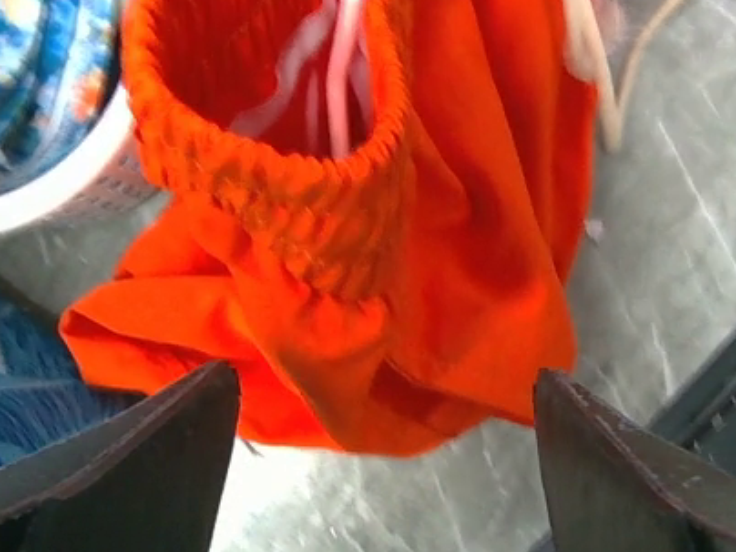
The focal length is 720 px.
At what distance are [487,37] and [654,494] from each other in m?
0.219

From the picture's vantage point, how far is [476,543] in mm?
293

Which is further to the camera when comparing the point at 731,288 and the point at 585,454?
the point at 731,288

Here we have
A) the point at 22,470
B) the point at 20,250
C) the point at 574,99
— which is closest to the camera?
the point at 22,470

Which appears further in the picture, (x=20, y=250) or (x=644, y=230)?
(x=20, y=250)

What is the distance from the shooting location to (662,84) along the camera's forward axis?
0.315 meters

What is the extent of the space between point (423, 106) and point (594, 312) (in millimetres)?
127

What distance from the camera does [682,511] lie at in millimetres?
73

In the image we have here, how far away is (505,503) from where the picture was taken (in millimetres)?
294

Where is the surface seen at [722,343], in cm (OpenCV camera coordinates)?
(15.0, 2.8, 29.0)

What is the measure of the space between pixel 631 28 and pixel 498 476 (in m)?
0.211

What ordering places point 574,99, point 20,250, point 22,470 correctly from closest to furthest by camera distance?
1. point 22,470
2. point 574,99
3. point 20,250

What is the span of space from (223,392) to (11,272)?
0.257 meters

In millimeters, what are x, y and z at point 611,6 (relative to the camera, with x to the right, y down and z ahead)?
(113, -125, 325)

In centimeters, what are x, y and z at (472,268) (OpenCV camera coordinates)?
(3.4, -0.2, 23.2)

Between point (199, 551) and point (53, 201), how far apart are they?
6.78 inches

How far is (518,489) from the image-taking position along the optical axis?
0.294 meters

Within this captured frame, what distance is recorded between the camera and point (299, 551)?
30.5 centimetres

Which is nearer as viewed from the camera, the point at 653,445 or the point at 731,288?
the point at 653,445

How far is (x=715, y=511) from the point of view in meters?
0.073

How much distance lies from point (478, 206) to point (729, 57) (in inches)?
6.64

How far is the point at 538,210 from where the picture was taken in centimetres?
25.9

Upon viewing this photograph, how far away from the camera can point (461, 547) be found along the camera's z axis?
0.294m
